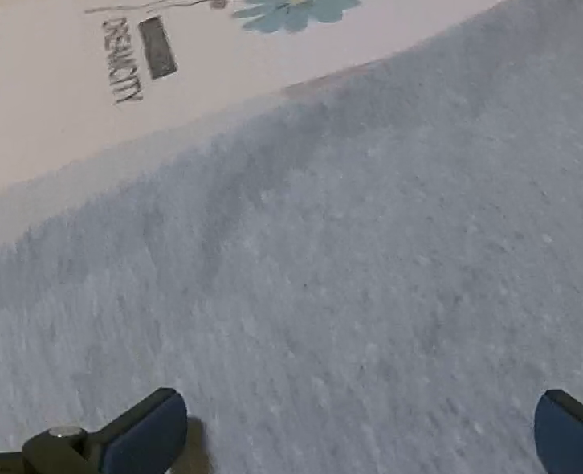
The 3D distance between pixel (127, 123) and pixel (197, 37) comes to 7.6 cm.
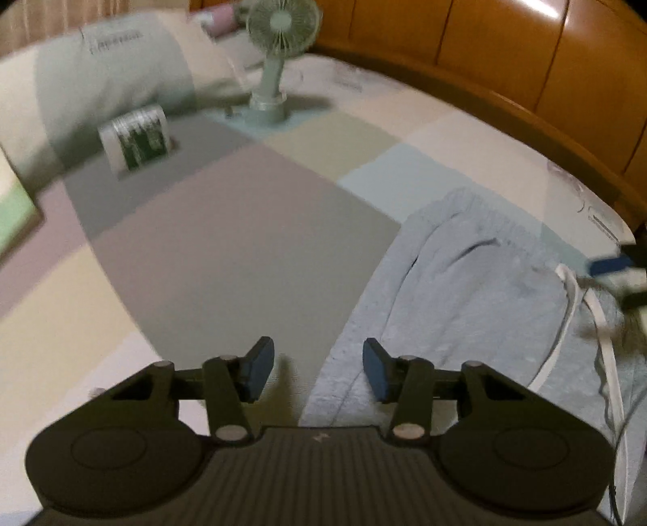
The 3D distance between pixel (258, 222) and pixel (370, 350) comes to 17.1 cm.
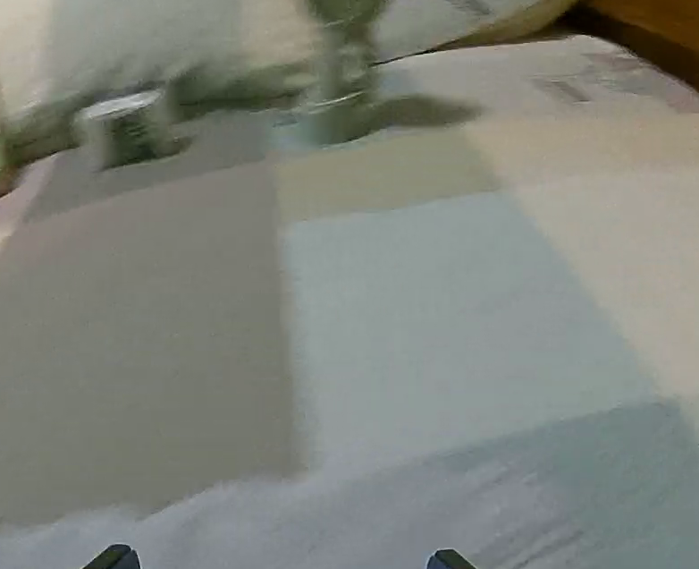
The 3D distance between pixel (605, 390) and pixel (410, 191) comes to 23.9 cm.
